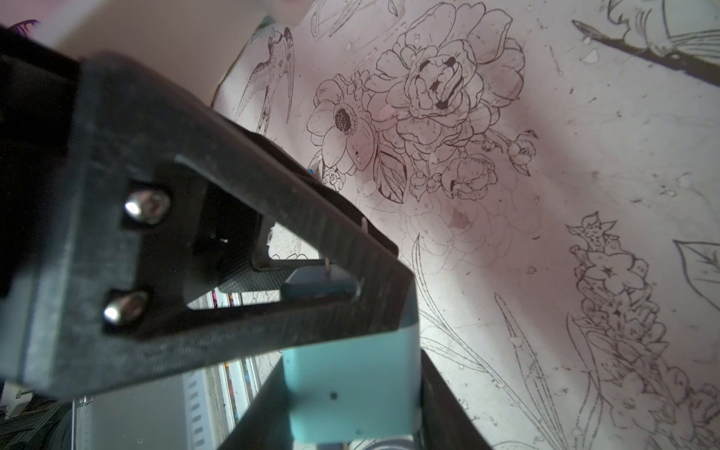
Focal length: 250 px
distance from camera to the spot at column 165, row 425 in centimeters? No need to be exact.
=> 32 centimetres.
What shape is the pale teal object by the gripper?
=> It is roughly a cube with rounded corners.
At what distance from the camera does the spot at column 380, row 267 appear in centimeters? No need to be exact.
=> Around 7 centimetres.
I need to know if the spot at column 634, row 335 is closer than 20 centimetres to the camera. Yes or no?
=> yes
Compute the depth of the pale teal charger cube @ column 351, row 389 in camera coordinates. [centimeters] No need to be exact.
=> That's 7 centimetres.
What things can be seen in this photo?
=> A black gripper, a pale teal block-like object, and a pale surface with dark floral line drawings are in view.
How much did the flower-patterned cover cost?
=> Can't tell from the photo.
